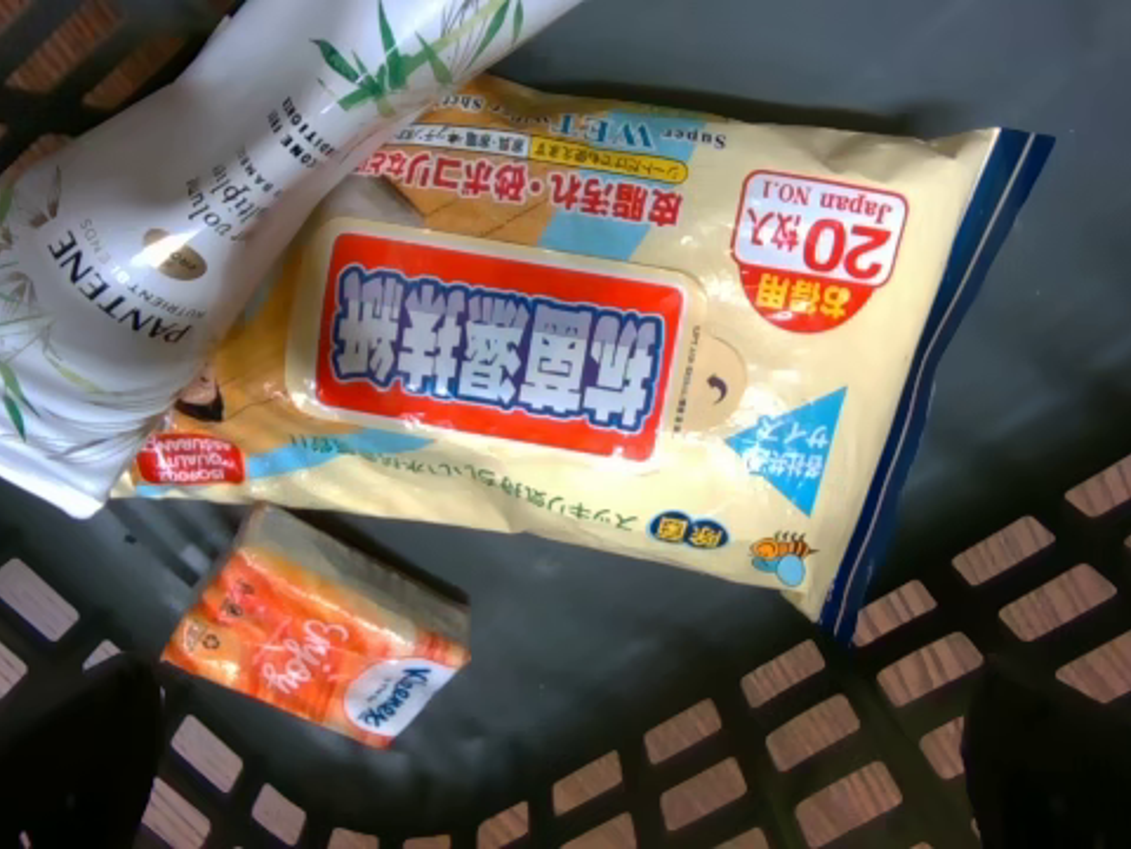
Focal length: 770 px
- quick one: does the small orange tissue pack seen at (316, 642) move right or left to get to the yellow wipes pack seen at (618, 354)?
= right
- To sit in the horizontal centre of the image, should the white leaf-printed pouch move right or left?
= right
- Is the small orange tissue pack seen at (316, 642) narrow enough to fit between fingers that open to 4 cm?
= Nope
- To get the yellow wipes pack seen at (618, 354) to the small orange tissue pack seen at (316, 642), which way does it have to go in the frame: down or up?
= down
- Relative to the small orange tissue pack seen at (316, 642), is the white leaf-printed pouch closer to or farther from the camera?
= closer
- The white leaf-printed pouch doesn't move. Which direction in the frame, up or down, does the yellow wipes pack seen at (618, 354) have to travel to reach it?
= up
